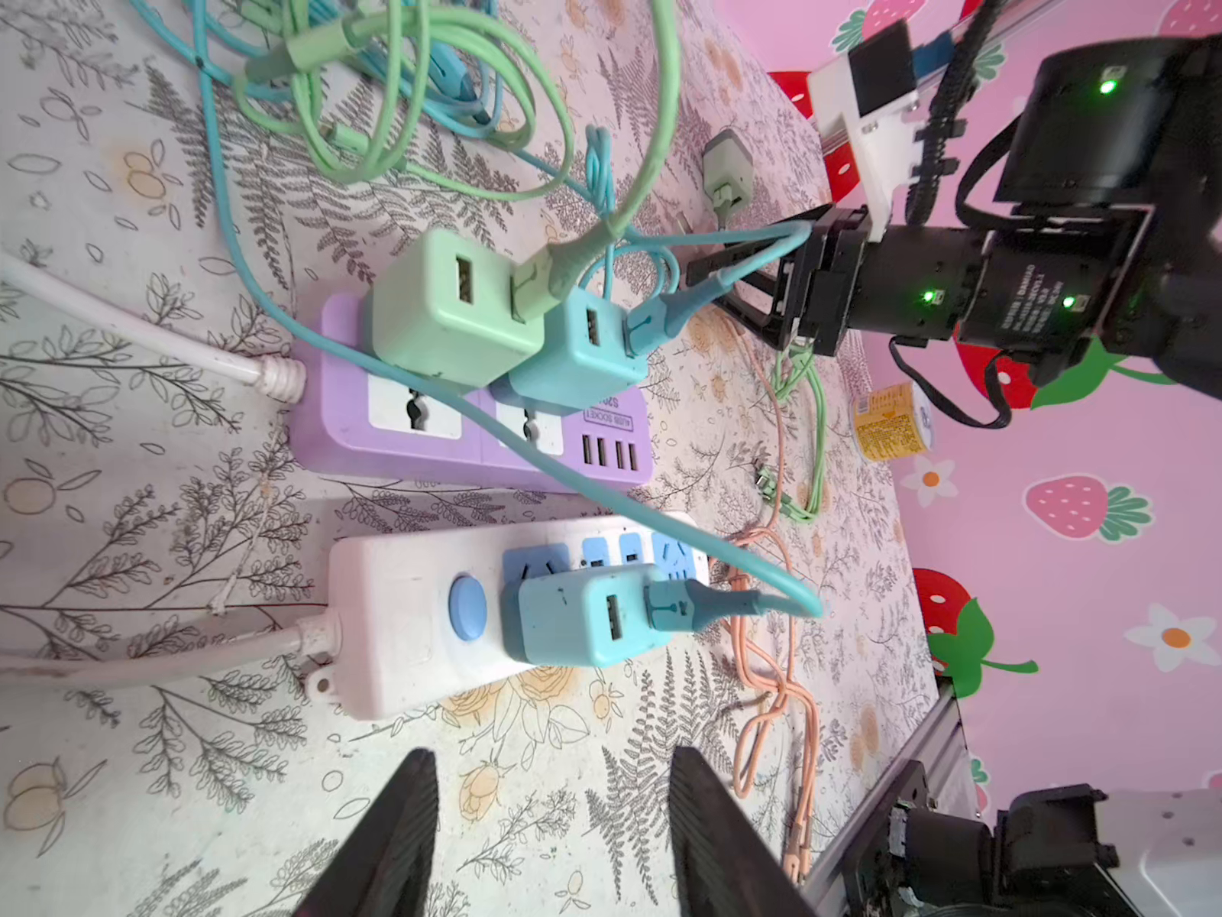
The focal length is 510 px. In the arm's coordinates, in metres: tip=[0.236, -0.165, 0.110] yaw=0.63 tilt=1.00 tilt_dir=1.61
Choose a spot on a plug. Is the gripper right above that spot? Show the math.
Plug: at (448, 332)
Spot straight below the gripper: (343, 726)
Error right in the picture: about -0.011 m (measured in the arm's xy plane; from this camera angle, the point appears right of the landing spot)
Error up in the picture: about 0.097 m
Picture right, in the arm's axes = (cos(yaw), sin(yaw)) = (cos(0.63), sin(0.63)) = (0.808, 0.589)
Picture up, in the arm's axes = (-sin(yaw), cos(yaw)) = (-0.589, 0.808)
Move = error right * picture right + error up * picture up = -0.011 * (0.808, 0.589) + 0.097 * (-0.589, 0.808) = (-0.066, 0.072) m
Target = tip + move = (0.236, -0.165) + (-0.066, 0.072) = (0.170, -0.093) m
Distance to move = sqrt((-0.066)^2 + 0.072^2) = 0.098 m
Lined up (within 0.02 m)? 0.098 >= 0.02, so no
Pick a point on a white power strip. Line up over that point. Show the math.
White power strip: at (402, 657)
Spot straight below the gripper: (343, 726)
Error right in the picture: about 0.003 m
Error up in the picture: about 0.020 m
Picture right, in the arm's axes = (cos(yaw), sin(yaw)) = (cos(0.63), sin(0.63)) = (0.808, 0.589)
Picture up, in the arm's axes = (-sin(yaw), cos(yaw)) = (-0.589, 0.808)
Move = error right * picture right + error up * picture up = 0.003 * (0.808, 0.589) + 0.020 * (-0.589, 0.808) = (-0.009, 0.018) m
Target = tip + move = (0.236, -0.165) + (-0.009, 0.018) = (0.227, -0.147) m
Distance to move = sqrt((-0.009)^2 + 0.018^2) = 0.02012 m
Lined up before the move (within 0.02 m)? 0.02012 >= 0.02, so no
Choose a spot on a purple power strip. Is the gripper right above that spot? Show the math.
Purple power strip: at (336, 441)
Spot straight below the gripper: (343, 726)
Error right in the picture: about -0.024 m
Error up in the picture: about 0.078 m
Picture right, in the arm's axes = (cos(yaw), sin(yaw)) = (cos(0.63), sin(0.63)) = (0.808, 0.589)
Picture up, in the arm's axes = (-sin(yaw), cos(yaw)) = (-0.589, 0.808)
Move = error right * picture right + error up * picture up = -0.024 * (0.808, 0.589) + 0.078 * (-0.589, 0.808) = (-0.065, 0.049) m
Target = tip + move = (0.236, -0.165) + (-0.065, 0.049) = (0.171, -0.116) m
Distance to move = sqrt((-0.065)^2 + 0.049^2) = 0.081 m
Lined up (within 0.02 m)? 0.081 >= 0.02, so no
